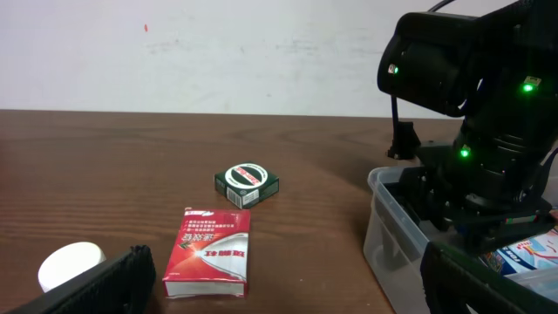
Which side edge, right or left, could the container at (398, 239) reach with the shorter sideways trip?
right
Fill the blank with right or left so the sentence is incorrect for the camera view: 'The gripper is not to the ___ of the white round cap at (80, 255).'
right
